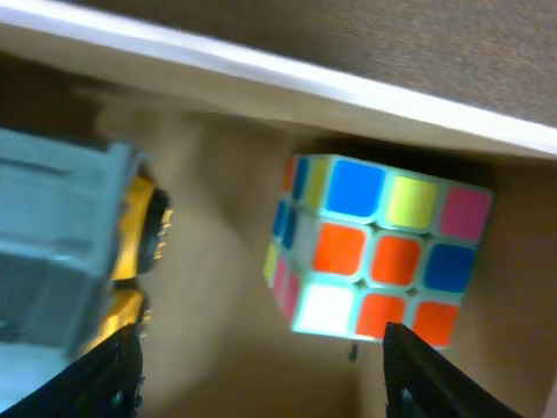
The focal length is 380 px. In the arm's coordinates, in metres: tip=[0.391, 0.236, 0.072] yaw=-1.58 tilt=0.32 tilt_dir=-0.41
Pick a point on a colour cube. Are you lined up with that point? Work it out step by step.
Colour cube: pixel (380, 224)
Where the gripper would land: (230, 262)
Error right in the image ≈ 0.043 m
Error up in the image ≈ 0.027 m
Image right, in the arm's axes = (cos(yaw), sin(yaw)) = (cos(-1.58), sin(-1.58)) = (-0.009, -1.000)
Image up, in the arm's axes = (-sin(yaw), cos(yaw)) = (1.000, -0.009)
Move = error right × image right + error up × image up = 0.043 × (-0.009, -1.000) + 0.027 × (1.000, -0.009) = (0.027, -0.043) m
Target = tip + move = (0.391, 0.236) + (0.027, -0.043) = (0.418, 0.193) m
Length of the move = √(0.027² + (-0.043)²) = 0.051 m
Lined up (within 0.02 m)? 0.051 ≥ 0.02, so no
